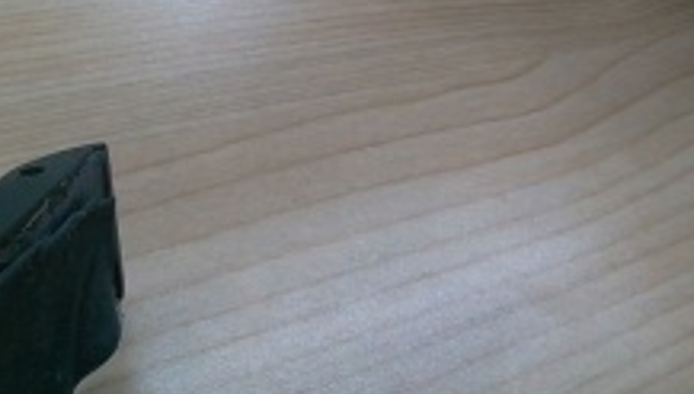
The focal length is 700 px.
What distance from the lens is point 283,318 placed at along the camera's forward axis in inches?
4.54

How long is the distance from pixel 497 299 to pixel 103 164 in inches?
2.82

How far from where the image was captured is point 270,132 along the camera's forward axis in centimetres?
13.5

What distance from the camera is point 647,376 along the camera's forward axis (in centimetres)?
12.2

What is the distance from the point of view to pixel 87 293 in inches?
3.28

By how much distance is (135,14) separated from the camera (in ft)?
0.476

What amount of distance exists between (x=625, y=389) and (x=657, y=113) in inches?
2.71

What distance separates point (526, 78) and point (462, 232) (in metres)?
0.046

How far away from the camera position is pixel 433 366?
11.6 cm

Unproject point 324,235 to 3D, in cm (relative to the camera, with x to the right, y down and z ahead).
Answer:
(-0.4, 0.7, 12.5)

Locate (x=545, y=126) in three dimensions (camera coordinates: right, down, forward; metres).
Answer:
(0.043, -0.015, 0.149)

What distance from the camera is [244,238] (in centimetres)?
12.2

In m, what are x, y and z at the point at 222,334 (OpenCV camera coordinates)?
(-0.020, 0.022, 0.112)

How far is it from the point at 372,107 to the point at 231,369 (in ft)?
0.201

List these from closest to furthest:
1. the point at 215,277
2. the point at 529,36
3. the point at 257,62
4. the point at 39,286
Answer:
1. the point at 39,286
2. the point at 215,277
3. the point at 257,62
4. the point at 529,36

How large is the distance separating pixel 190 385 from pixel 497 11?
0.113 m

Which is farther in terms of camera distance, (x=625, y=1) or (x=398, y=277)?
(x=625, y=1)

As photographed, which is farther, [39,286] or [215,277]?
[215,277]

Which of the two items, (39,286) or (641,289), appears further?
(641,289)

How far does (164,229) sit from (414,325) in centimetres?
4.6

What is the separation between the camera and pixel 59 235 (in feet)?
0.245

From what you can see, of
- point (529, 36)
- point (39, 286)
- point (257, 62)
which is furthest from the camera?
point (529, 36)

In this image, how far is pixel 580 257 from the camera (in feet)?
0.436
